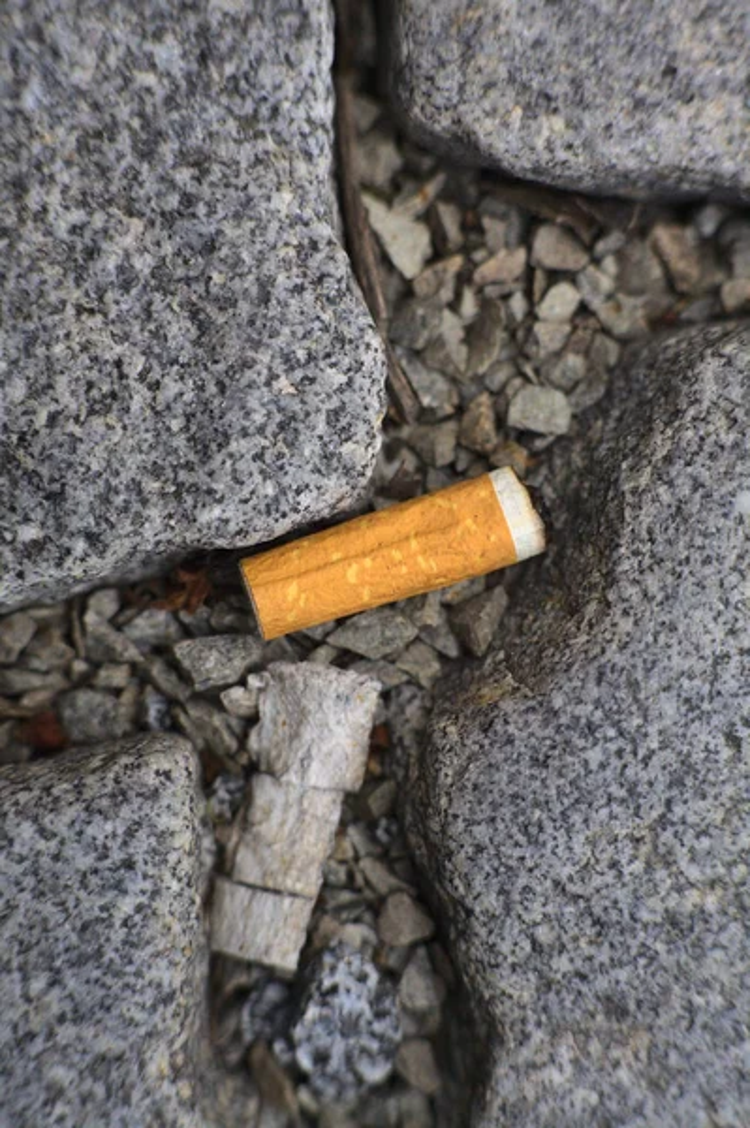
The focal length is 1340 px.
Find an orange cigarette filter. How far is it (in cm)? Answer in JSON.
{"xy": [395, 555], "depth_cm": 11.7}
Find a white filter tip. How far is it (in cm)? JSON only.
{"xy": [519, 514], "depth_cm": 11.6}
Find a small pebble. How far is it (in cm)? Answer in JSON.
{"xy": [375, 632], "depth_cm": 12.4}
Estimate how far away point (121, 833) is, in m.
0.112
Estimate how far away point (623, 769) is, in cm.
11.2
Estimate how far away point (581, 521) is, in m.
0.120
